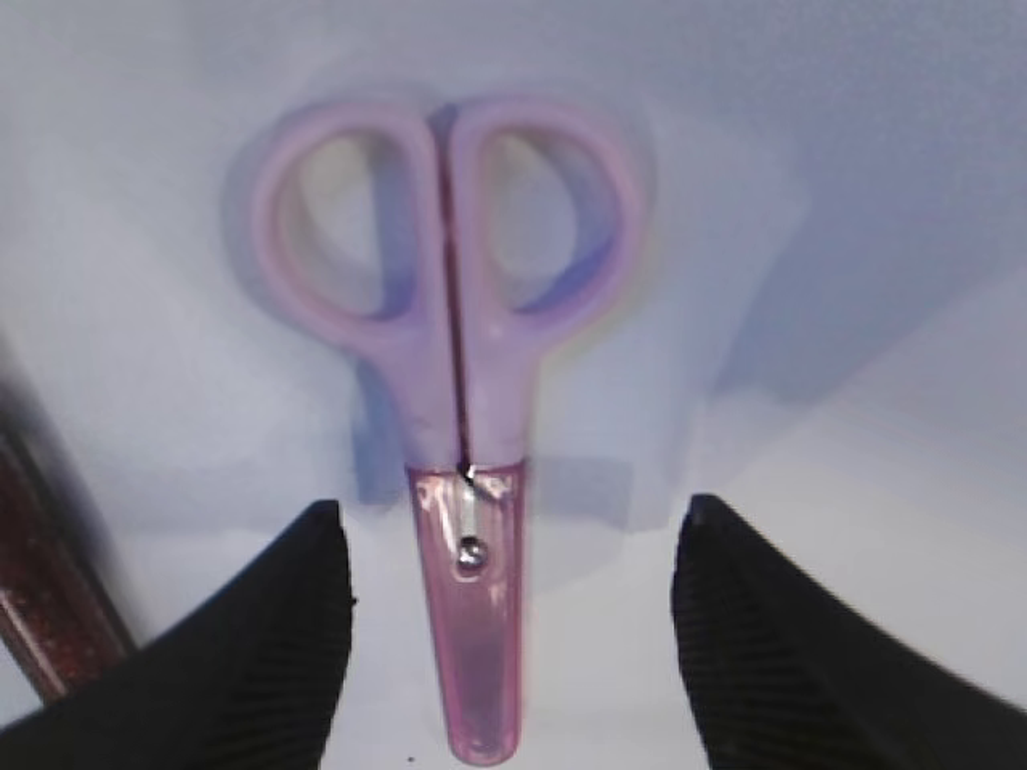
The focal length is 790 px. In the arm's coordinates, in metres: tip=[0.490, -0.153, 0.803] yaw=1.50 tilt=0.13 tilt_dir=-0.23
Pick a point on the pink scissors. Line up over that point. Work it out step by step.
Pink scissors: pixel (462, 483)
Going straight down, the gripper lands at: (508, 494)
Offset right in the picture ≈ -0.007 m
Offset up in the picture ≈ 0.001 m
Picture right, in the arm's axes = (cos(yaw), sin(yaw)) = (cos(1.50), sin(1.50)) = (0.071, 0.997)
Picture up, in the arm's axes = (-sin(yaw), cos(yaw)) = (-0.997, 0.071)
Move = offset right * picture right + offset up * picture up = -0.007 * (0.071, 0.997) + 0.001 * (-0.997, 0.071) = (-0.001, -0.007) m
Target = tip + move = (0.490, -0.153) + (-0.001, -0.007) = (0.489, -0.160) m
Distance to move = sqrt((-0.001)^2 + (-0.007)^2) = 0.007 m
Lined up already (within 0.02 m)? 0.007 < 0.02, so yes
